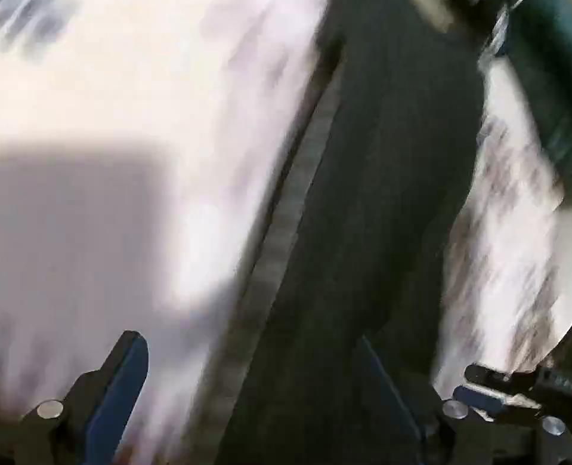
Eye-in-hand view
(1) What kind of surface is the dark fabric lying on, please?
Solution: It is lying on a light-coloured cloth with a blurred pattern.
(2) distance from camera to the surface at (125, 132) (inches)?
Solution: 6.9 inches
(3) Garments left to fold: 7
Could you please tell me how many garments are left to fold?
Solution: There are 7 garments left to fold.
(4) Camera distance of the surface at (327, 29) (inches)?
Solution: 11.3 inches
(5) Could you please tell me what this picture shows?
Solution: It is a blurry close view of a long piece of dark fabric lying on pale, patterned cloth, with parts of a gripper at the bottom edge.
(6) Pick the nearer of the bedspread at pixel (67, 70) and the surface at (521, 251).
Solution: The bedspread at pixel (67, 70)
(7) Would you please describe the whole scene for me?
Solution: A long, dark piece of fabric runs from the top of the view down to the bottom, lying over a light cloth with a blurred pattern. A soft shadow falls across the cloth on the left. Dark gripper parts with metal fasteners are visible along the bottom edge.
